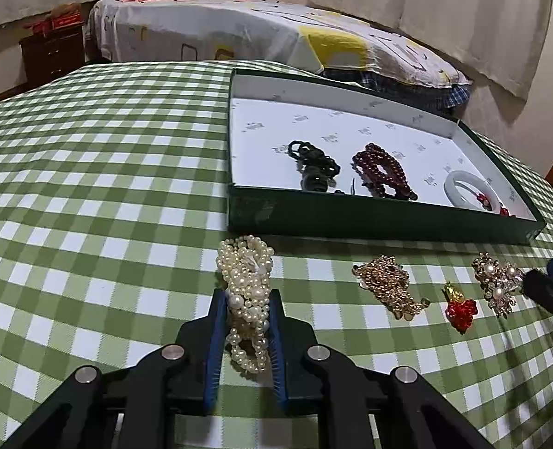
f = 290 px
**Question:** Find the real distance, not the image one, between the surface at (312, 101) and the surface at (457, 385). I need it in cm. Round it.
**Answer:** 31 cm

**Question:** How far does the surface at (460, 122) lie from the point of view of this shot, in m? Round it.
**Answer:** 0.34 m

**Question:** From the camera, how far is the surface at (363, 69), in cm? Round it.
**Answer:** 60 cm

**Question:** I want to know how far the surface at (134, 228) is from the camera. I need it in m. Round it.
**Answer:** 0.15 m

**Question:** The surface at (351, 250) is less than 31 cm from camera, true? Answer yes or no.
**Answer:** yes

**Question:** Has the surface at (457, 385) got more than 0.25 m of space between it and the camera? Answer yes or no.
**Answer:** no

